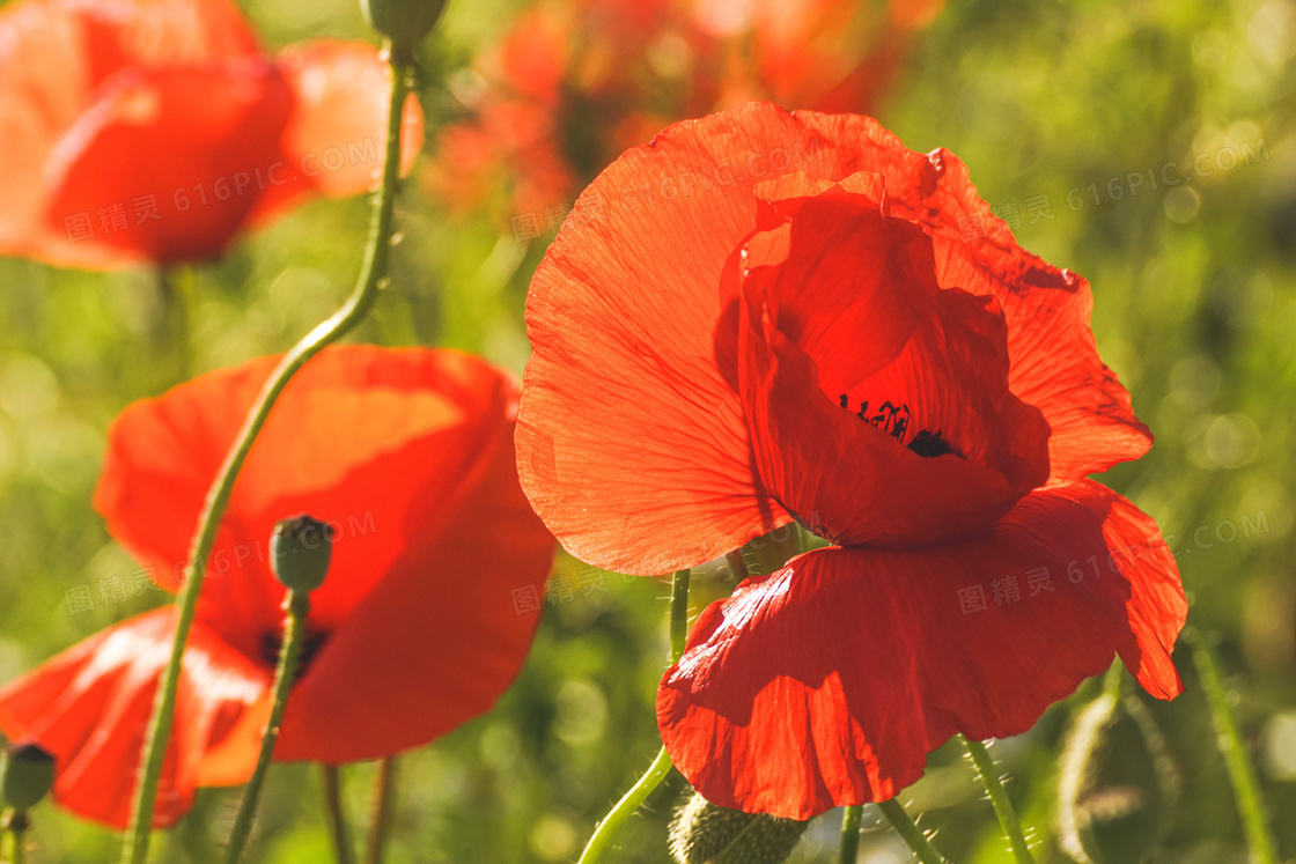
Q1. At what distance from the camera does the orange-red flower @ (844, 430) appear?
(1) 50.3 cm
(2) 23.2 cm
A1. (2) 23.2 cm

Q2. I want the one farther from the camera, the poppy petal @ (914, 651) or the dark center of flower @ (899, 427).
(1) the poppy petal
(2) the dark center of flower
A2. (2) the dark center of flower

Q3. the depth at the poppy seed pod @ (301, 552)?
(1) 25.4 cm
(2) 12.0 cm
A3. (1) 25.4 cm

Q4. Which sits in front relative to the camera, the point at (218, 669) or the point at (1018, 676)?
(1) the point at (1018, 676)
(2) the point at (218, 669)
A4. (1) the point at (1018, 676)

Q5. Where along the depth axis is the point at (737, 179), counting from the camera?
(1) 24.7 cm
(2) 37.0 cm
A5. (1) 24.7 cm

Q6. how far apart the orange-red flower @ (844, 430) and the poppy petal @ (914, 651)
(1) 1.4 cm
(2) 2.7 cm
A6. (2) 2.7 cm

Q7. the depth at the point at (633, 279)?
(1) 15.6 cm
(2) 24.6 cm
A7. (2) 24.6 cm

